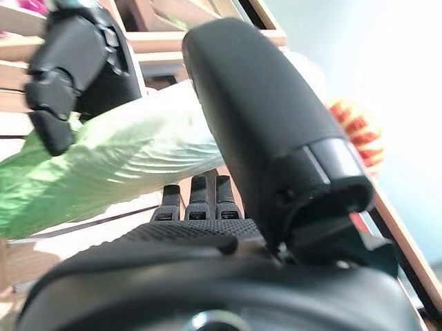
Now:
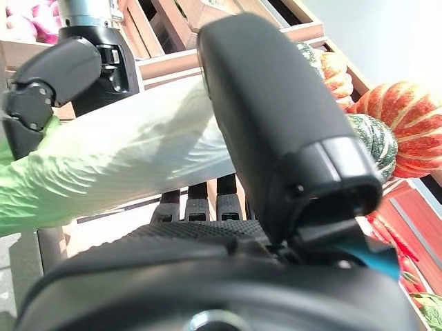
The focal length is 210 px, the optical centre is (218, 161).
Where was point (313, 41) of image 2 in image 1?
hidden
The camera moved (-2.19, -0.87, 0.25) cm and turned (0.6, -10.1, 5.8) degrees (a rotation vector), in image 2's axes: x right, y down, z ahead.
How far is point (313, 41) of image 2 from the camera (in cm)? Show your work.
Same point in image 1: hidden, so can't triangulate
Depth ≈ 71.8 cm
